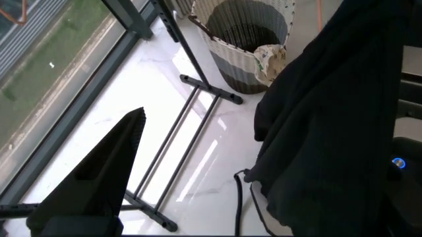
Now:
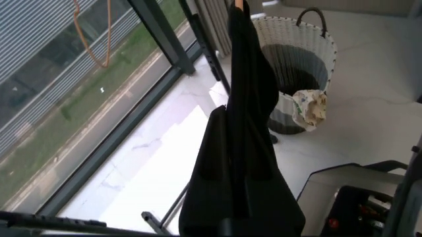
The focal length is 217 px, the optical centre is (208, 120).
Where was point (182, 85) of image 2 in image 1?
[141, 51]
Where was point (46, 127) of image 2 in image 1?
out of view
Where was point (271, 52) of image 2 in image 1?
[231, 8]
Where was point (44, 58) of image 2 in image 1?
out of view
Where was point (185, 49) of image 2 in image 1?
[139, 11]
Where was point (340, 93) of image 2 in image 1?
[300, 48]
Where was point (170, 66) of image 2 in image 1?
[124, 30]
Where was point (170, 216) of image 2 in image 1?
[144, 186]
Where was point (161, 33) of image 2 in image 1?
out of view
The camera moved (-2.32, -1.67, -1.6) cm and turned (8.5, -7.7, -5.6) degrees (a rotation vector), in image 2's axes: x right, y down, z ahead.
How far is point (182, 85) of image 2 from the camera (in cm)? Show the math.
In image 1: (141, 51)
Lens distortion: small
Without the rotation = (141, 51) rotated by (-8.5, 7.7, 5.6) degrees = (179, 82)
Shift in x = 179 - 182 = -3 px, too small to triangulate
Depth by eye ≈ 158.5 cm
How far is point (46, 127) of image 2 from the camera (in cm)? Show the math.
In image 1: out of view, so can't triangulate
Depth by eye ≈ 120.5 cm
